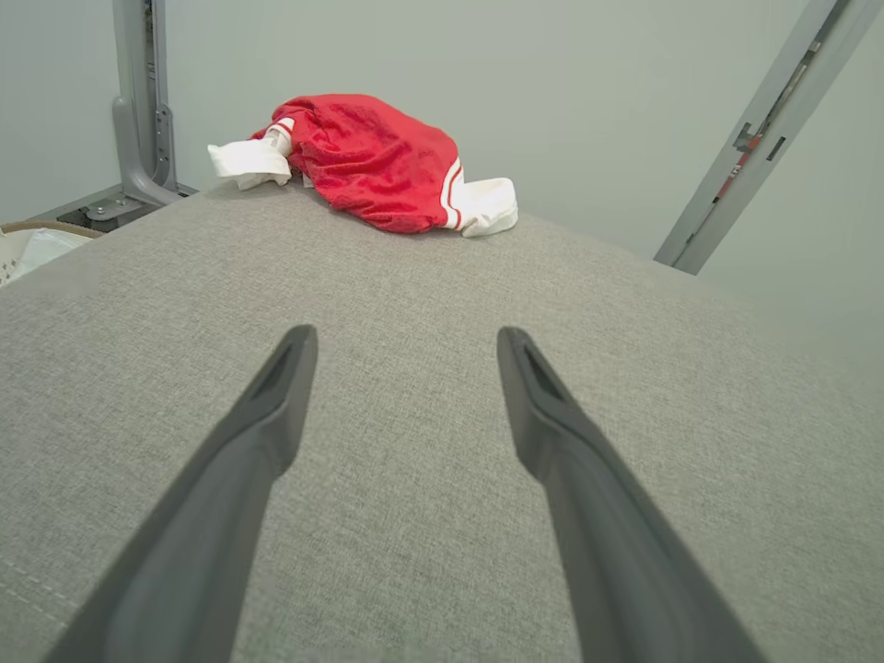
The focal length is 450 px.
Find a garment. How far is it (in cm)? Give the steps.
Location: (378, 162)
Edge pixels: (262, 129), (516, 203)
Apparent size = √((516 - 262)² + (203 - 129)²) = 265 px
Real size ≈ 24.5 cm
Depth = focal length × real size / apparent size = 450 × 24.5 / 265 = 41.6 cm
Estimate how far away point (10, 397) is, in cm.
19.9
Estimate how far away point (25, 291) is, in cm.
25.0
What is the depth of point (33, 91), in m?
0.655
